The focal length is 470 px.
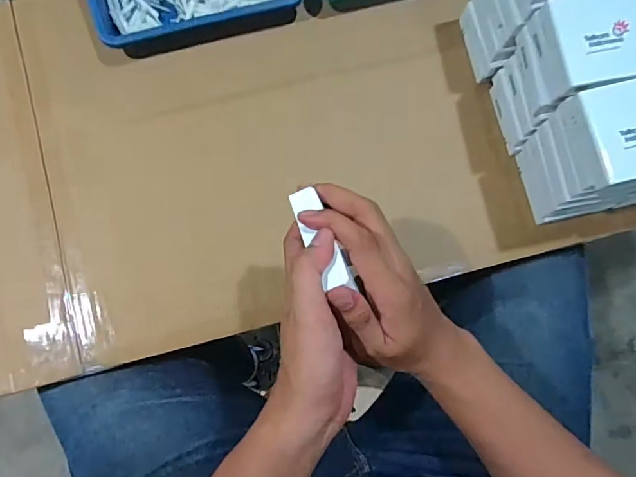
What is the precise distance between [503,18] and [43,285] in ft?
1.86

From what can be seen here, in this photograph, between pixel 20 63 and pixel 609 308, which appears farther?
pixel 609 308

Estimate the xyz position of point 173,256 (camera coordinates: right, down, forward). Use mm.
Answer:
(-182, 23, 579)

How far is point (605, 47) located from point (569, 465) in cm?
34.7

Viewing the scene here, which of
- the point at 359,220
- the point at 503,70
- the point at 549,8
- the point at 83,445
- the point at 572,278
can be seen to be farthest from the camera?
the point at 572,278

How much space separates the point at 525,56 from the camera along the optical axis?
0.48 meters

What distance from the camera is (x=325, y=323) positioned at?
29.6 cm

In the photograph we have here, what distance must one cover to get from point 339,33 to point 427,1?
10.9 centimetres

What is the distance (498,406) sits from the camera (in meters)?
0.37

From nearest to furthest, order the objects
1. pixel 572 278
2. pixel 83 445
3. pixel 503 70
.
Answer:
pixel 83 445
pixel 503 70
pixel 572 278

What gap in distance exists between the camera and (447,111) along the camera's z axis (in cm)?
56.4

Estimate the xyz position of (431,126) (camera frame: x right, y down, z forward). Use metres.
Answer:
(0.134, -0.133, 0.568)

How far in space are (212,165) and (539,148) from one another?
0.38 meters

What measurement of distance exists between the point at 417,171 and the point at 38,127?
0.45 meters

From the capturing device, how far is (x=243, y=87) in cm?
60.1

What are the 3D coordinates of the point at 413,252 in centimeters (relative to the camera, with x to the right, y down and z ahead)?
(11.4, 1.8, 57.1)

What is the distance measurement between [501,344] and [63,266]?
1.609 feet

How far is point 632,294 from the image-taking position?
1.32 metres

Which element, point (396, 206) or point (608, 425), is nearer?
point (396, 206)

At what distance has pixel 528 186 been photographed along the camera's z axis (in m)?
0.54

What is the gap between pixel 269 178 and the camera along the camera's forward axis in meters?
0.62

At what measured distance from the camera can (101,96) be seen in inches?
21.82

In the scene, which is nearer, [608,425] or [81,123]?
[81,123]
